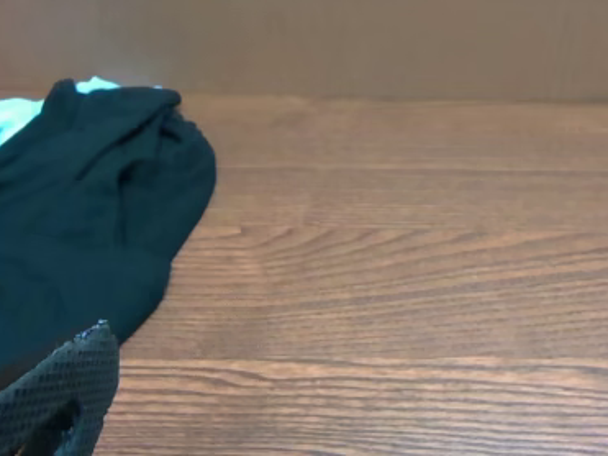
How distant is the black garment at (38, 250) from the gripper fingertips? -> 0.316 meters
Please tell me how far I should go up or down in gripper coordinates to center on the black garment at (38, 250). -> down: 0.123 meters
